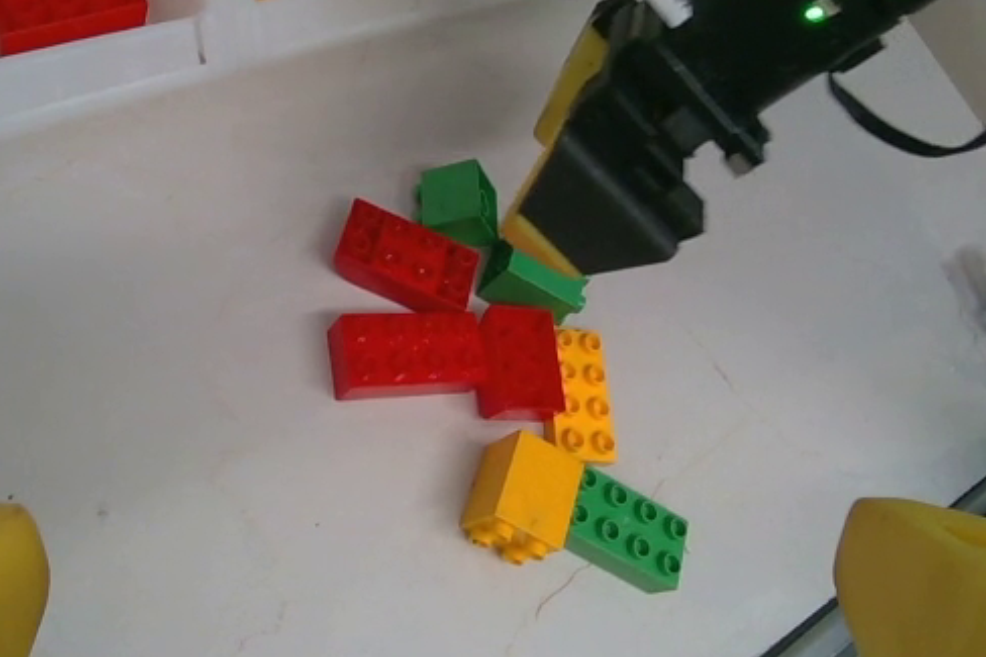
from the camera's view, the red plastic brick @ (63,1) is, relative to the green brick @ (623,532), on the left.
Looking at the image, the green brick @ (623,532) is positioned relative to the red plastic brick @ (63,1) in this vertical direction: down.
